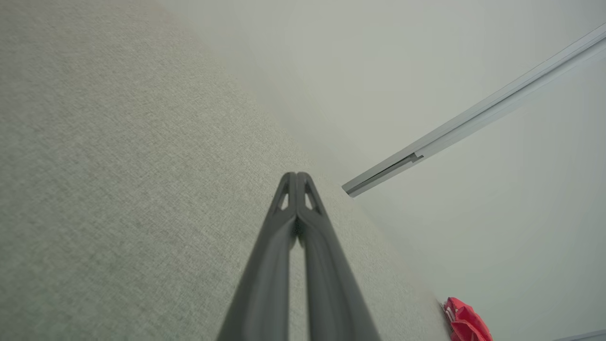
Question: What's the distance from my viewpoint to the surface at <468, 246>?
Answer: Approximately 81 cm

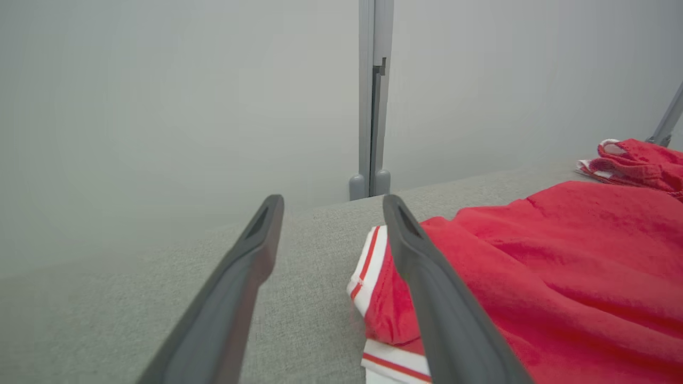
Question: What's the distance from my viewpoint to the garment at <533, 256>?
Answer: Approximately 21 cm

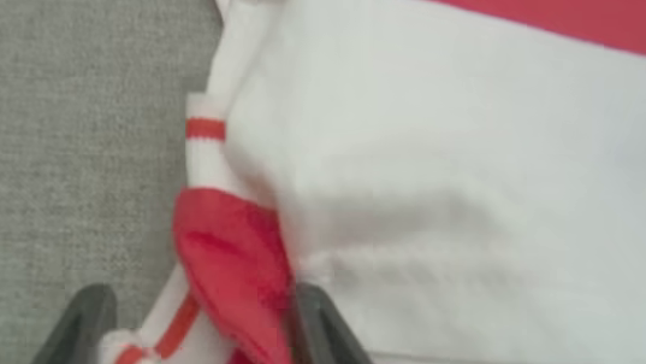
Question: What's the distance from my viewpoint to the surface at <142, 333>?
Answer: Approximately 10 cm

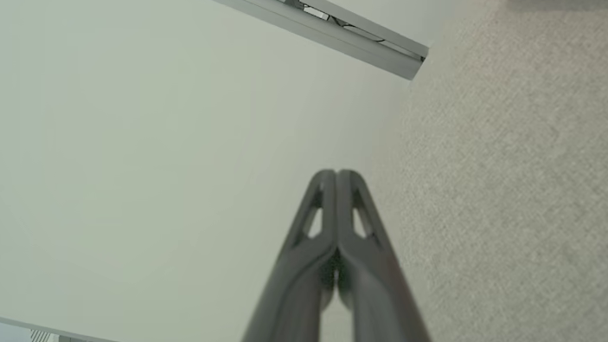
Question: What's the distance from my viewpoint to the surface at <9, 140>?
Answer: Approximately 81 cm

